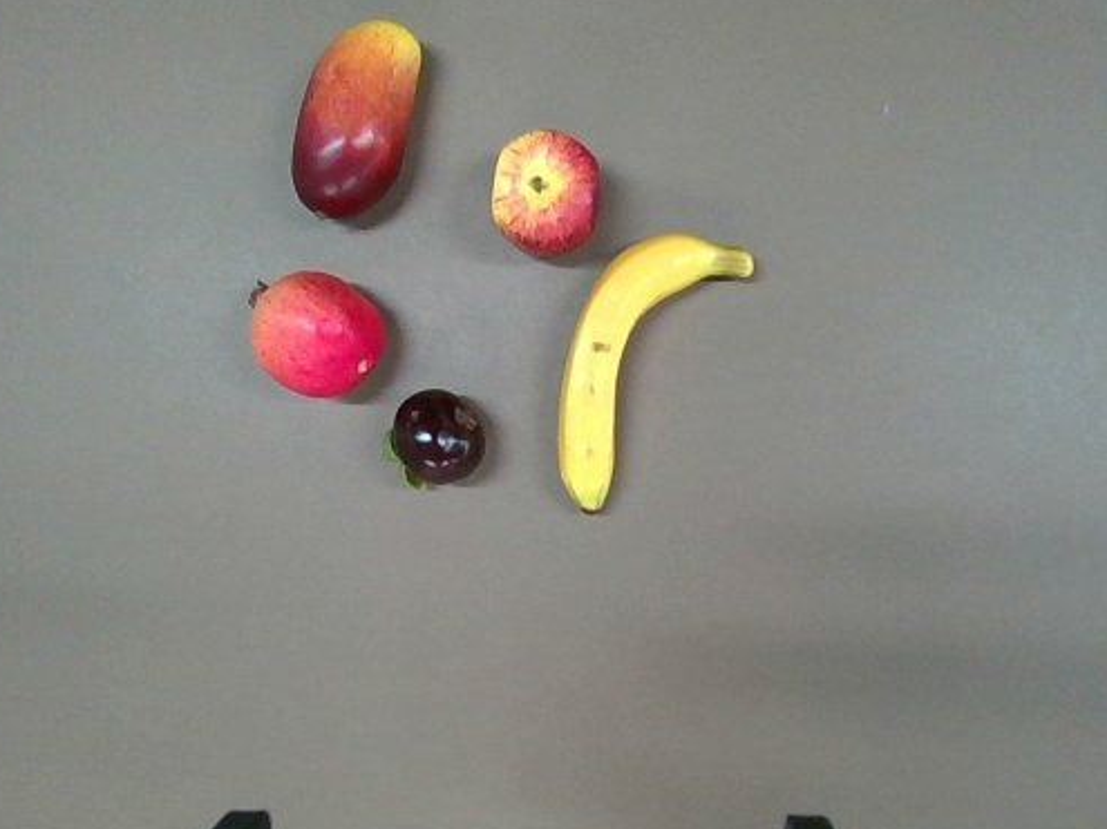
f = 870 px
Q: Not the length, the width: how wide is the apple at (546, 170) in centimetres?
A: 6.1
